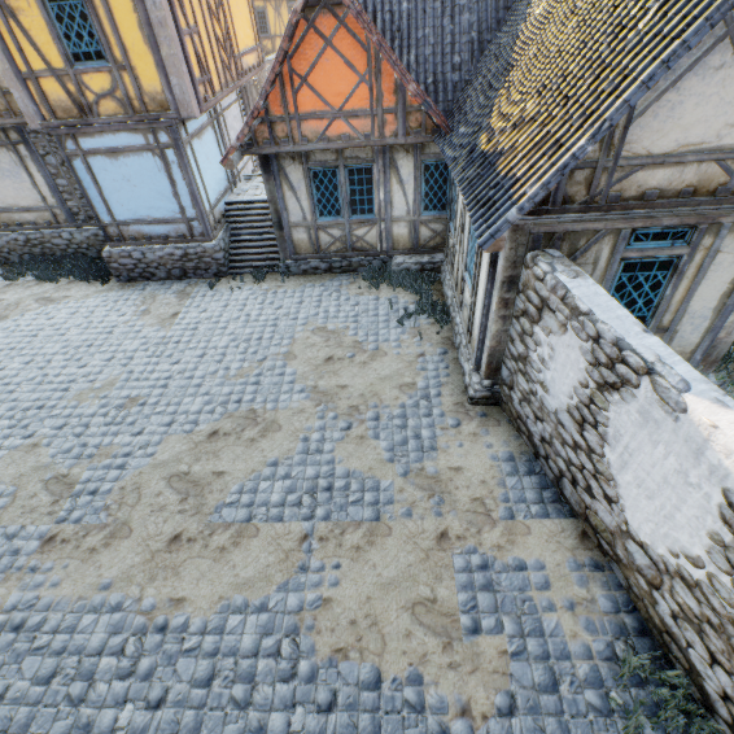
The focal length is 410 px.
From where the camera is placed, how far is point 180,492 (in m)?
6.85

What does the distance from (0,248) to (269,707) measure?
15.8m

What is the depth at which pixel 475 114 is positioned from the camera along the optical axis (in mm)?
7719

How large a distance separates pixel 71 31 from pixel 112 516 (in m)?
9.80

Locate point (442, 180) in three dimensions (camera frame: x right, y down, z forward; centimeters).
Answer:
(185, -456, 1018)

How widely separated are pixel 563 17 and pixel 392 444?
7.22 meters

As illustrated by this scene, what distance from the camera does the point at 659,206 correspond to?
5.69 m

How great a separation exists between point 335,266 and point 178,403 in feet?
18.6

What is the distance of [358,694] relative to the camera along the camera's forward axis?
4.75m

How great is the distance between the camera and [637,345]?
4.44 meters

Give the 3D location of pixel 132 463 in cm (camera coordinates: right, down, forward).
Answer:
(-417, 172, 735)

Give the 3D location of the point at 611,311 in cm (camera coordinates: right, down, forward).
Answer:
(284, -64, 485)

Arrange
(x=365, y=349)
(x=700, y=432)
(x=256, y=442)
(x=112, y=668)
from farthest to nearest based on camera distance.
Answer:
(x=365, y=349) > (x=256, y=442) > (x=112, y=668) > (x=700, y=432)

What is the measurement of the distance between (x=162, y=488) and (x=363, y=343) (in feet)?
16.1

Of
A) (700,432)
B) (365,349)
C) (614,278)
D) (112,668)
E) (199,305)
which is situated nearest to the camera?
(700,432)

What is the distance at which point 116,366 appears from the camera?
30.8 feet

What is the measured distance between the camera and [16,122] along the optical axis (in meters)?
10.5

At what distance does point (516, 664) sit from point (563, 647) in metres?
0.61

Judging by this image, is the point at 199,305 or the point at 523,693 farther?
the point at 199,305

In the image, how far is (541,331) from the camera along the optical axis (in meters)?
5.89

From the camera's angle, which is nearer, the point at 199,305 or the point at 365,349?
the point at 365,349

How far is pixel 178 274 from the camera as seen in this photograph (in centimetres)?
1201
